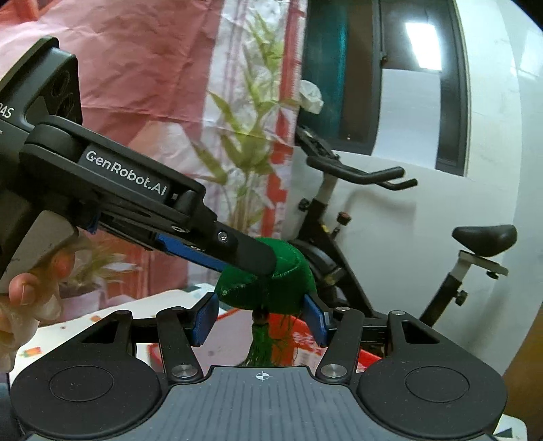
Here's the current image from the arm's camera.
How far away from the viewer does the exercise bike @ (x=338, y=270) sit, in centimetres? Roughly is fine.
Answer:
Maybe 90 centimetres.
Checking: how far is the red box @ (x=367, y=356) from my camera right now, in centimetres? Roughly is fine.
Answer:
31 centimetres, roughly.
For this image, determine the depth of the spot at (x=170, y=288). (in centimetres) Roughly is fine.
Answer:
64 centimetres or so.
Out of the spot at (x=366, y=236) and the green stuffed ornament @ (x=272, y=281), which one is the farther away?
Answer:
The spot at (x=366, y=236) is further away.
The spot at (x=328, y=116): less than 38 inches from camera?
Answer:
Nope.
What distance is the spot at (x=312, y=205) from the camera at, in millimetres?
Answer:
Roughly 947 millimetres from the viewpoint.
